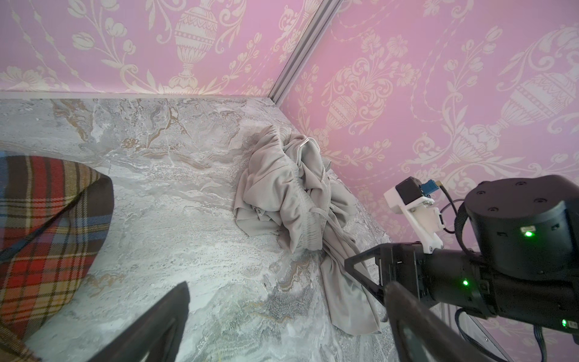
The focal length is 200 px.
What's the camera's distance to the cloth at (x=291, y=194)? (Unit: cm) The depth is 32.2 cm.
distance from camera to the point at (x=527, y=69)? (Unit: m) The camera is 0.399 m from the point at (x=527, y=69).
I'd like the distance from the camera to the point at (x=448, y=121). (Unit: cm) Somewhere near 48.3 cm.
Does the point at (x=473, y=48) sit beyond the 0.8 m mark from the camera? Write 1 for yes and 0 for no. 0
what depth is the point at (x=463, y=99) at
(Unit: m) It's roughly 0.459 m from the lens.
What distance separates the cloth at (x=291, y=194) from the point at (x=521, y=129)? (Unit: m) Around 0.503 m, point to point.
